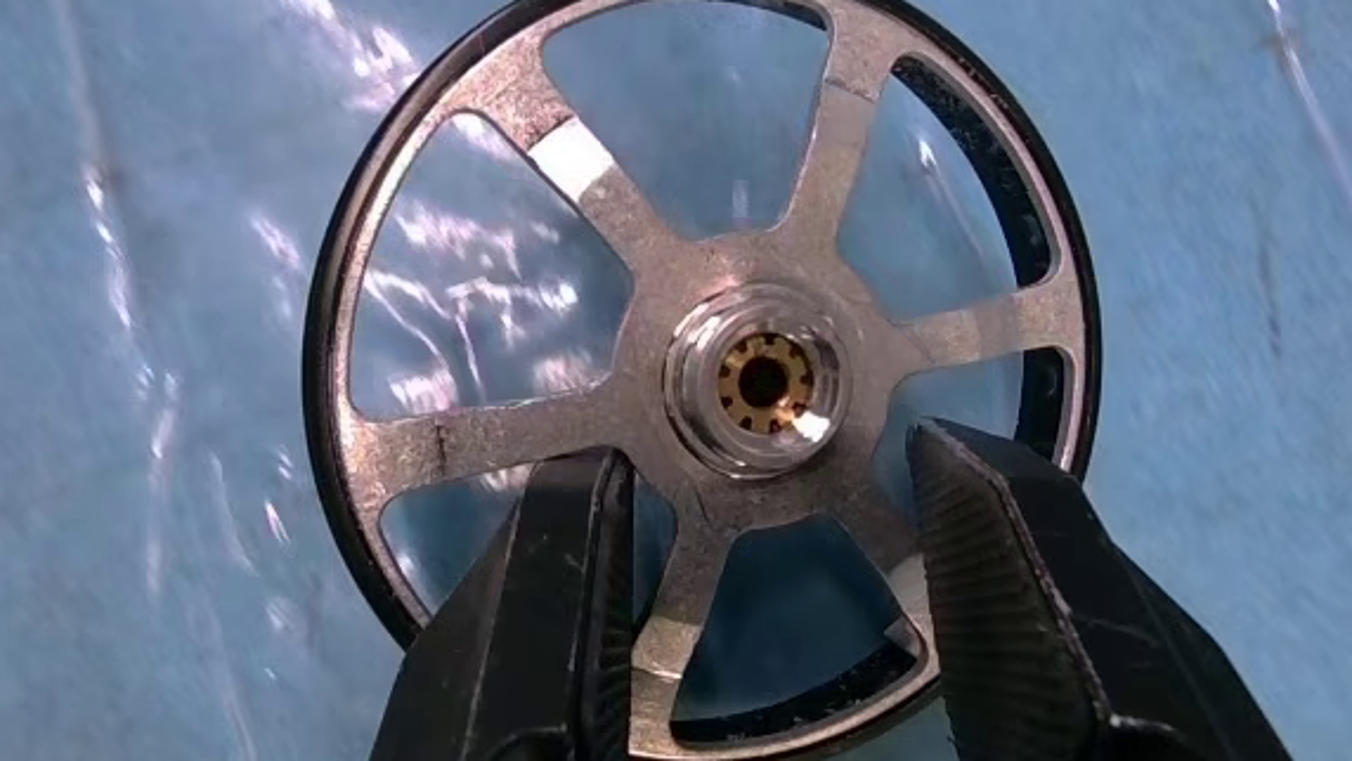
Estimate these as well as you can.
* **the hub at (757, 374) width across (inches):** 0.7
* **the hub at (757, 374) depth (from camera) (inches):** 3.7
